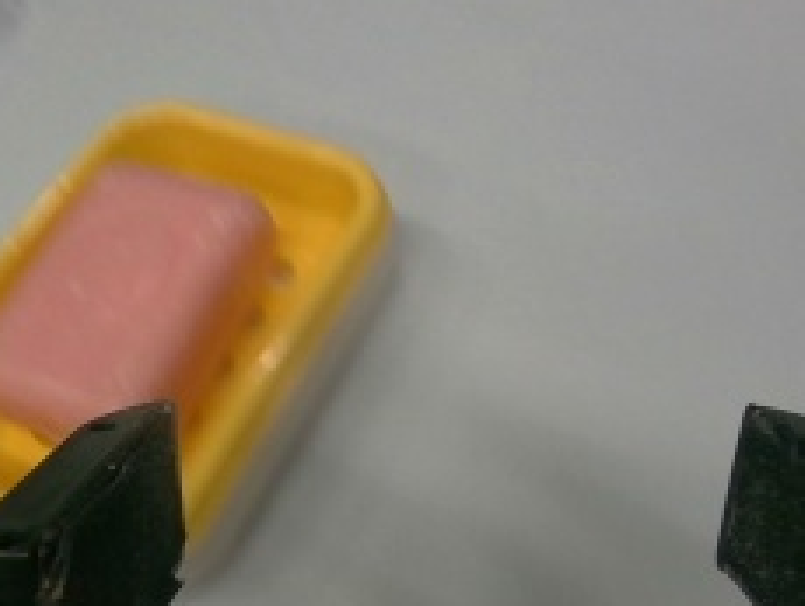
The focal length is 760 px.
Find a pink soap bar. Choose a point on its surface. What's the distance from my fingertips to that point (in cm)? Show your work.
Where the fingertips would meet: pixel (436, 460), depth ≈ 11.2 cm
Pink soap bar: pixel (127, 306), depth ≈ 18.7 cm
Forward = object depth − fingertip depth = 18.7 − 11.2 = 7.5 cm
Right of the fingertips ≈ -7.0 cm
Down from the fingertips ≈ -3.3 cm
Distance = √(forward² + right² + down²) = √(7.5² + (-7.0)² + (-3.3)²) = 10.8 cm
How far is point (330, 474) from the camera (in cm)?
20.7
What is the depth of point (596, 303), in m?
0.226
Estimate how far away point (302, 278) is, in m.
0.223
